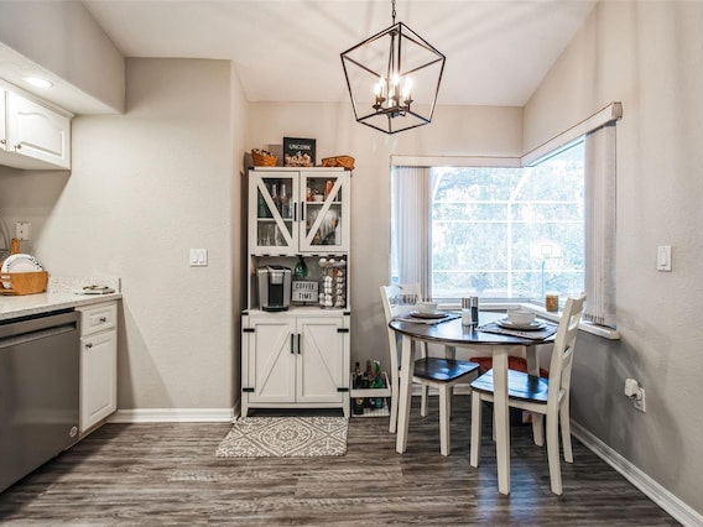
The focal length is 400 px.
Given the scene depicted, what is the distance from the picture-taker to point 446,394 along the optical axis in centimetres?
244

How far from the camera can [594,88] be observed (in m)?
2.55

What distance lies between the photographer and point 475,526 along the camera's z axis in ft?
5.87

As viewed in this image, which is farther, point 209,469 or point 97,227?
point 97,227

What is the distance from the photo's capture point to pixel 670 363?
75.3 inches

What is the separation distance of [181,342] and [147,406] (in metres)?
0.53

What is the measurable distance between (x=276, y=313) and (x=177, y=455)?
1.10m

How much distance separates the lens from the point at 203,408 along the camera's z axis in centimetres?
298

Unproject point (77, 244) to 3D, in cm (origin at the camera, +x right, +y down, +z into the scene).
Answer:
(-198, -14, 294)

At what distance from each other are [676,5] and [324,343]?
2794 millimetres

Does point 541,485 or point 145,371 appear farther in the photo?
point 145,371

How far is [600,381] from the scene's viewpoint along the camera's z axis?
2444 millimetres

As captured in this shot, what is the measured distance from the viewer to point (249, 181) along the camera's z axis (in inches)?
126

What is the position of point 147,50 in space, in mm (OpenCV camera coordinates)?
(-1448, -1520, 2884)

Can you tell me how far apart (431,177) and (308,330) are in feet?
5.69

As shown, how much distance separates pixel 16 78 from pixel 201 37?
111 centimetres

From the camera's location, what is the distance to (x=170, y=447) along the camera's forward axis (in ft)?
8.44

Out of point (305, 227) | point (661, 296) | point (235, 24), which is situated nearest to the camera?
point (661, 296)

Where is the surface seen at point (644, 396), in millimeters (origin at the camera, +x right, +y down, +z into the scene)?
(1535, 697, 2073)

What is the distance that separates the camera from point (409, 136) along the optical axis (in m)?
3.58

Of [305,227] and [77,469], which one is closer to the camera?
[77,469]

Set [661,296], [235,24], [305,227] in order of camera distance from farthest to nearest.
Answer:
[305,227] > [235,24] > [661,296]

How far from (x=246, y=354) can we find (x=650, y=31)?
317cm
